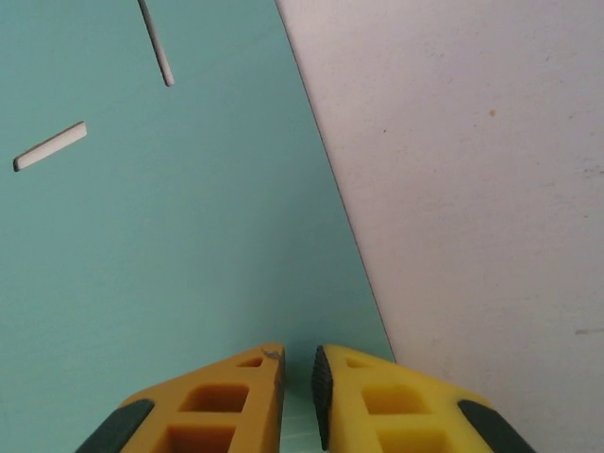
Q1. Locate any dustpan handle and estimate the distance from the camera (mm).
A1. not in the image

